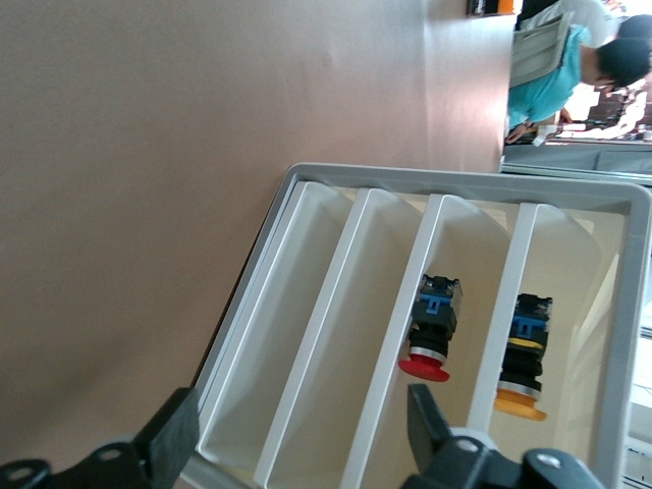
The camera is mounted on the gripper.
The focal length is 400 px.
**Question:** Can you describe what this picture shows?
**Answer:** A view from a gripper shows a grey-rimmed, light-coloured bin with long compartments, two of which hold push-button switches, next to a plain brownish surface, with people in the background at the top right.

**Question:** left or right of the jaws: the red-capped button at (430, 326)
**Answer:** Right.

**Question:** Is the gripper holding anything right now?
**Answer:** No, its dark fingers are open and don't appear to be holding anything.

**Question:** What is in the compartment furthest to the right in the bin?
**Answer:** It's a black push-button switch with an orange-yellow cap and a blue part.

**Question:** By how much should the gripper move forward to bring its tips level with the red-capped button at (430, 326)?
**Answer:** Approx. 5.4 inches.

